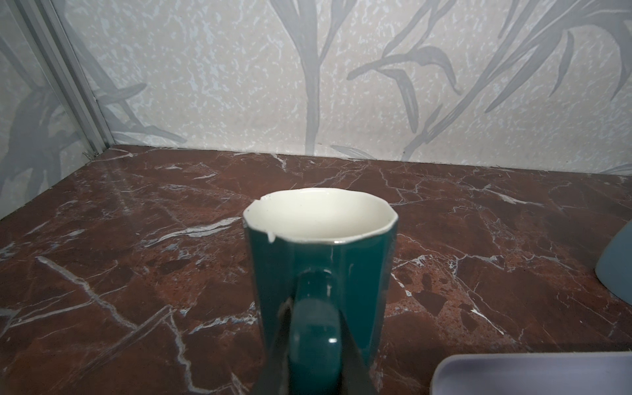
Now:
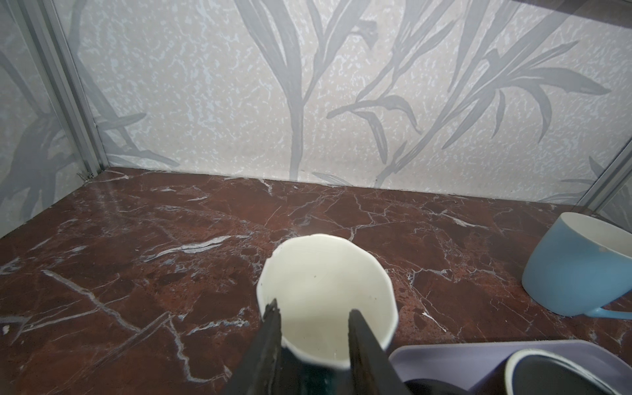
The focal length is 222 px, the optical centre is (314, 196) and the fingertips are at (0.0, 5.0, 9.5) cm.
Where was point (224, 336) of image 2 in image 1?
[232, 336]
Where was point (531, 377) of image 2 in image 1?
out of view
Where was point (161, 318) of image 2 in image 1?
[160, 313]
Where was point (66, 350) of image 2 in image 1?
[54, 350]
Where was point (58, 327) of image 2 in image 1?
[47, 322]
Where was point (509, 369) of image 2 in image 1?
out of view
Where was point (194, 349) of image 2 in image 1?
[196, 352]
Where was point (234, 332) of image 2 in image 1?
[244, 331]
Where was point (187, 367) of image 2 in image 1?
[188, 373]
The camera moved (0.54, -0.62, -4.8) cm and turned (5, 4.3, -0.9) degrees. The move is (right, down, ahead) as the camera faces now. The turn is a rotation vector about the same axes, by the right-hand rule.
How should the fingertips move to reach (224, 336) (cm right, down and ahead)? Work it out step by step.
Match in image 1: (232, 336)
Lens distortion: small
Corrected for the turn = (232, 336) rotated by (-5, -4.3, 0.9) degrees = (204, 369)
Disparity in y = 369 - 336 = 33 px
Pixels from centre = 369 - 196 = 173 px
Depth = (focal length * move down - pixels from centre * move ahead) / disparity = (222 * (-0.62) - 173 * (-4.8)) / 33 = (-137.64 - (-830.4)) / 33 = 692.76 / 33 = 21.0 cm
Right of the camera ~ -8.5 cm
Down from the camera ~ 12.5 cm
From the fingertips = (right, down, depth) - fingertips = (-8.5, 12.5, 21.0) - (0.0, 5.0, 9.5) = (-8.5, 7.5, 11.5) cm
Is that point where the fingertips would close? no
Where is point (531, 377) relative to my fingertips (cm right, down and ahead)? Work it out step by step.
Match in image 1: out of view, so can't triangulate
Depth by eye ~ 12.3 cm
Right of the camera ~ 12.1 cm
Down from the camera ~ 9.4 cm
From the fingertips = (right, down, depth) - fingertips = (12.1, 9.4, 12.3) - (0.0, 5.0, 9.5) = (12.1, 4.4, 2.8) cm
Is that point where the fingertips would close? no
